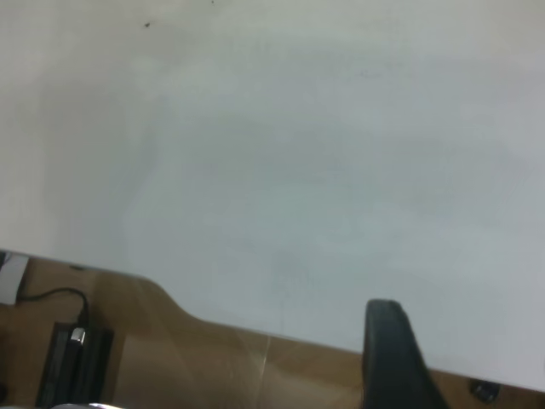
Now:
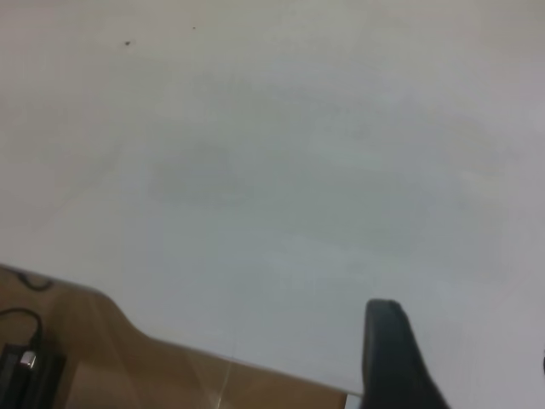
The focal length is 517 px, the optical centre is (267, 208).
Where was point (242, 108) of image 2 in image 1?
[269, 81]
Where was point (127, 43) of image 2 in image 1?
[147, 25]
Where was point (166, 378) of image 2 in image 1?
[211, 344]
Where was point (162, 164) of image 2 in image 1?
[194, 147]
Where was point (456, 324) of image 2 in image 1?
[507, 286]
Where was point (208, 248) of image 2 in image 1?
[248, 228]
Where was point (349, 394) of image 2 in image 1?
hidden
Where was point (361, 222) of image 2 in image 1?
[401, 190]
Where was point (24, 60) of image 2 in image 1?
[46, 51]
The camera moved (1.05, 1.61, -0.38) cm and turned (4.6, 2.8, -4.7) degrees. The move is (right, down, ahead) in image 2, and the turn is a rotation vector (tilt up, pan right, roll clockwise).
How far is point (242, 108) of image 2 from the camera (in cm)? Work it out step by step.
In image 1: (269, 81)
Lens distortion: small
With the camera's turn undone = (269, 81) rotated by (-4.6, -2.8, 4.7) degrees = (252, 124)
Parallax in y = 124 - 108 = 16 px
Pixels from centre = 124 - 208 = -84 px
Depth = (focal length · move down - pixels from centre · move ahead) / parallax = (517 · 1.61 - (-84) · (-0.38)) / 16 = (832.37 - 31.92) / 16 = 800.45 / 16 = 50.0 cm
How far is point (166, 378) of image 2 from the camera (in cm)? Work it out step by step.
In image 1: (211, 344)
Lens distortion: small
With the camera's turn undone = (211, 344) rotated by (-4.6, -2.8, 4.7) degrees = (171, 384)
Parallax in y = 384 - 378 = 6 px, too small to triangulate
Depth by eye ≈ 131.6 cm
